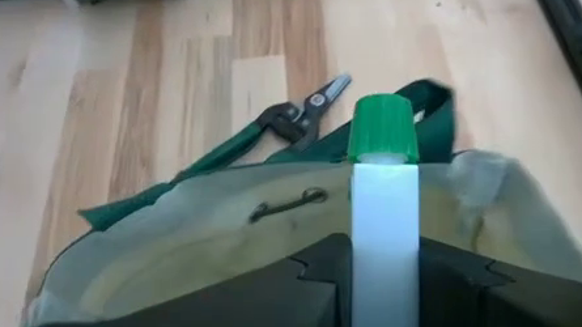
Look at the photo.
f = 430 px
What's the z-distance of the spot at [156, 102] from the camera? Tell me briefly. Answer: 35.1 cm from the camera.
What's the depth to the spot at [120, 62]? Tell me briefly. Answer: 37.7 cm.
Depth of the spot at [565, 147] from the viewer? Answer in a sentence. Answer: That's 28.6 cm.
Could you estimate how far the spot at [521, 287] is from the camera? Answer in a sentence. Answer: The depth is 5.9 cm.
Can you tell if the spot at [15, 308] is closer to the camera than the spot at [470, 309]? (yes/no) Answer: no
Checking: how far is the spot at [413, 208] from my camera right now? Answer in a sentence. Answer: It's 9.2 cm away.
